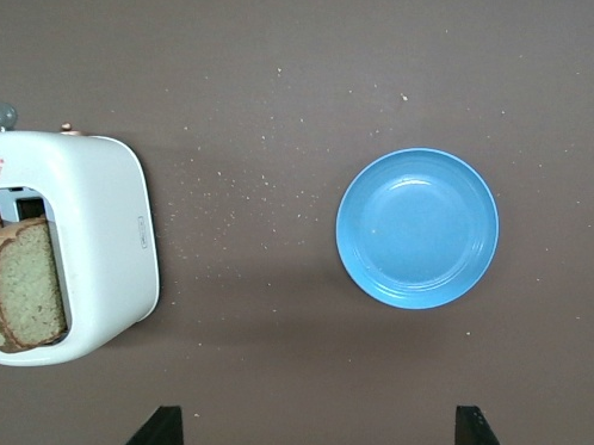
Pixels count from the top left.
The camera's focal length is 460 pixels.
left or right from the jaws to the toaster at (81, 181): left
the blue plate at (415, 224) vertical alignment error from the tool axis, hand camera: 5 centimetres up
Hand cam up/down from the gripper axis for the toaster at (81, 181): up
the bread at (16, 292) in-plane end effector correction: 27 centimetres to the left / 0 centimetres up
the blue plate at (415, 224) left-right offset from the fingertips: 9 centimetres to the right
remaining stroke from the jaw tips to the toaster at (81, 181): 27 centimetres
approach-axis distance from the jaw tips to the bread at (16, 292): 21 centimetres
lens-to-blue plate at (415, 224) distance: 58 centimetres
